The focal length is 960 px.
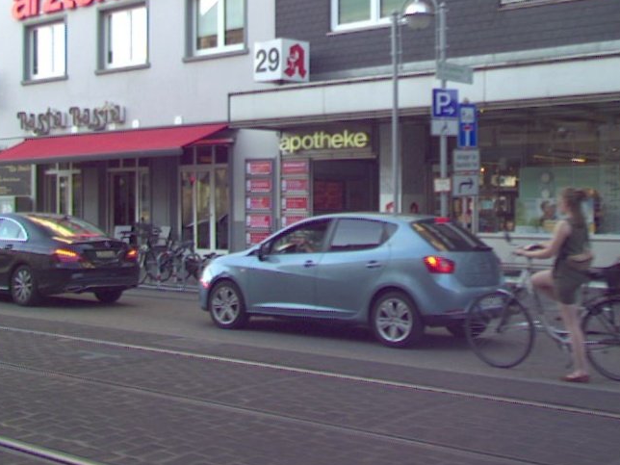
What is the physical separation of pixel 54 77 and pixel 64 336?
1701 cm

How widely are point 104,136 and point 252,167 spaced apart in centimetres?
506

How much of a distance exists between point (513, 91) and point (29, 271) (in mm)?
8032

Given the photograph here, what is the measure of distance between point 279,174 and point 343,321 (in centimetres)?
1037

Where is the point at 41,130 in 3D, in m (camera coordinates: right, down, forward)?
(-7.36, -2.73, 26.01)

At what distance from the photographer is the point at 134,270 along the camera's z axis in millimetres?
14706

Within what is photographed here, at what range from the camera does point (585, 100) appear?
14657 mm

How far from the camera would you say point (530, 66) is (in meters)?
15.2

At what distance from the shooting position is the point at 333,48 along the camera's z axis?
19584mm

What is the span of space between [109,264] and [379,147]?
6.70 meters

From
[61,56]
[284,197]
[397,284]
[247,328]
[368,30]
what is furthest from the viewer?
[61,56]

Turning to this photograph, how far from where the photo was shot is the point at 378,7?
19.0m

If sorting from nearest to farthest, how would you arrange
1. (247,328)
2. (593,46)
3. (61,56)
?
(247,328) → (593,46) → (61,56)

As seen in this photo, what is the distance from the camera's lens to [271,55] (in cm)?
1932

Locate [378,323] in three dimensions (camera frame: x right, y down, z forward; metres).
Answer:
(0.71, 0.93, 10.22)

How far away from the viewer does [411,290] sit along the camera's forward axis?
396 inches

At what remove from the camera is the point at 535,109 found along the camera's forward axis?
49.8 feet

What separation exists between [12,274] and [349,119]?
6.57m

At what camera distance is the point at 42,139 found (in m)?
26.0

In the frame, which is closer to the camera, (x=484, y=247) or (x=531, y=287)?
(x=531, y=287)

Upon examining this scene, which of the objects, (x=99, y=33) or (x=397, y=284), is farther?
(x=99, y=33)

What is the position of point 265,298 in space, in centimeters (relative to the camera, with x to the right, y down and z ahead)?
(-53, 75, 1132)

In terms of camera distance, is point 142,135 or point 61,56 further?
point 61,56
